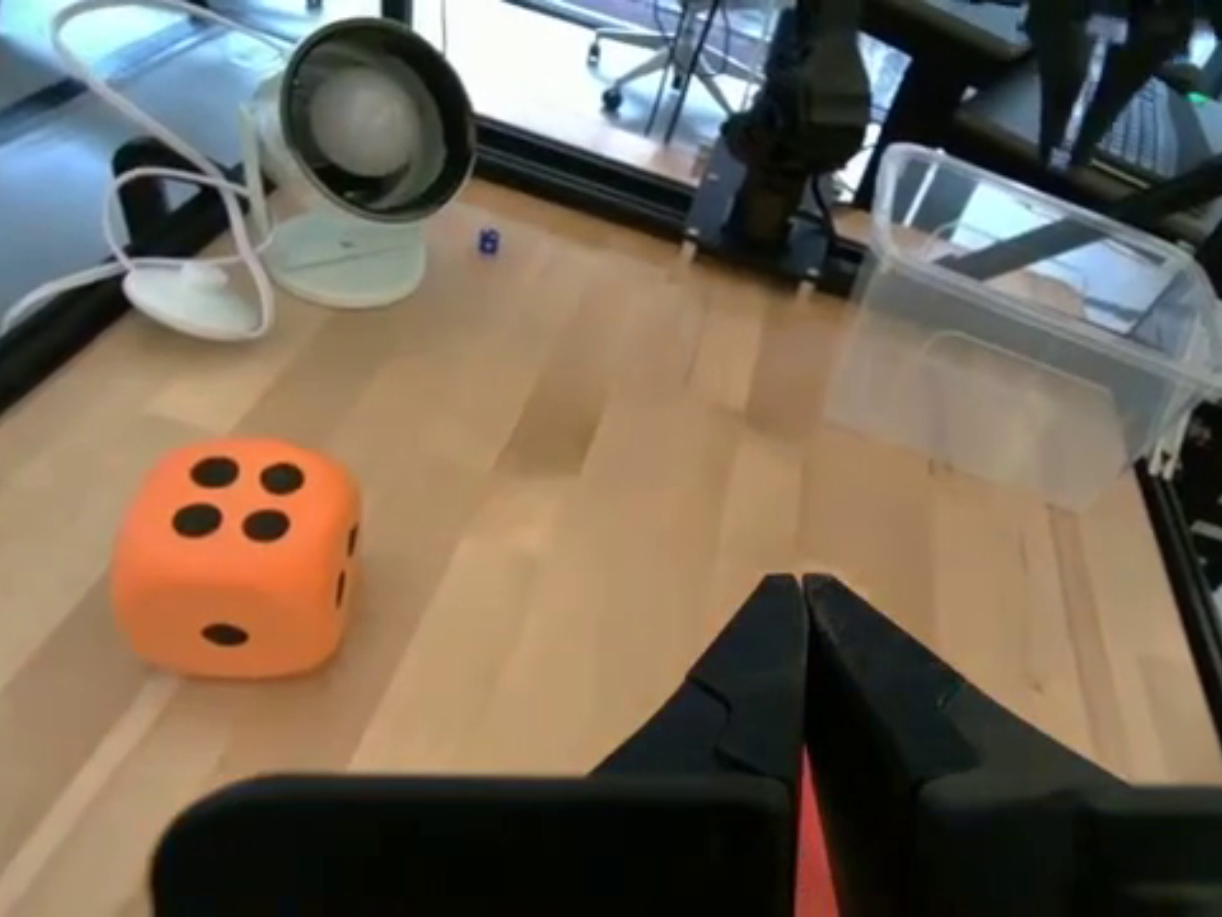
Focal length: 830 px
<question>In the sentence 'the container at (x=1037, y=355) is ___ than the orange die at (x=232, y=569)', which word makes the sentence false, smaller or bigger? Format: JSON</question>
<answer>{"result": "smaller"}</answer>
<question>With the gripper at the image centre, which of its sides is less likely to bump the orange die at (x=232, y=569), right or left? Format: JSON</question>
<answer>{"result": "right"}</answer>
